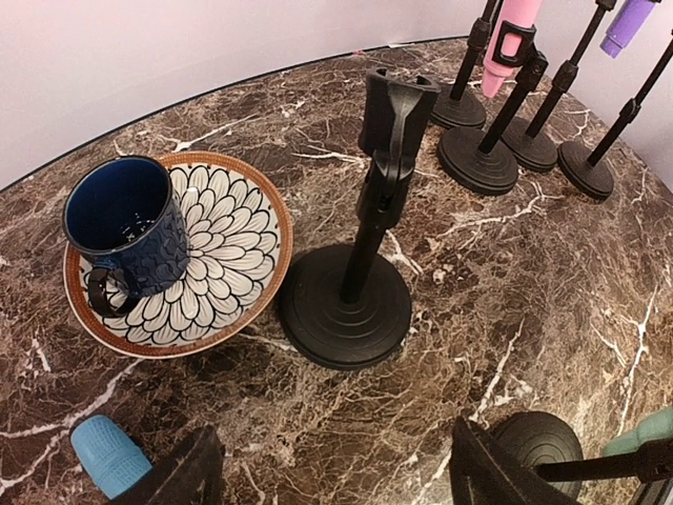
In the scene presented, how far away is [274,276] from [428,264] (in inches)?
5.87

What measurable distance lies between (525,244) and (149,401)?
1.314 feet

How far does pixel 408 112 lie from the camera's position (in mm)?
166

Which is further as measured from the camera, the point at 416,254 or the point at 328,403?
the point at 416,254

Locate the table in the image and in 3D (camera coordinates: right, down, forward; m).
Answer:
[337,486], at (0.007, 0.171, 0.228)

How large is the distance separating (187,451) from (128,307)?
207 millimetres

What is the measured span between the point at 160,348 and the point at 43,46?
14.29 inches

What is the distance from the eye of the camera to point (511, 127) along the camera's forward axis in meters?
0.448

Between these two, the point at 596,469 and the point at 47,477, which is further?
the point at 47,477

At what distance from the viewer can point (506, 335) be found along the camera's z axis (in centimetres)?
30.5

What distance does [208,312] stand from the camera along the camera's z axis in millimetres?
277

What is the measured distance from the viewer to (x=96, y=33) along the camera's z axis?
11.97 inches

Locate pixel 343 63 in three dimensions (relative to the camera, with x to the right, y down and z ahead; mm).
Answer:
(25, -300, 517)

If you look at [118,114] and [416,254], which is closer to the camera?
[416,254]

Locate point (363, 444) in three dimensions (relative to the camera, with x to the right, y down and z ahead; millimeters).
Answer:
(27, 144, 247)

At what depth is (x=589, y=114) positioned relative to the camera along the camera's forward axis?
1.876 ft

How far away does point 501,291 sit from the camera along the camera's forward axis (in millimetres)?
329

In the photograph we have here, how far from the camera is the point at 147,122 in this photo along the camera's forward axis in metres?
0.406
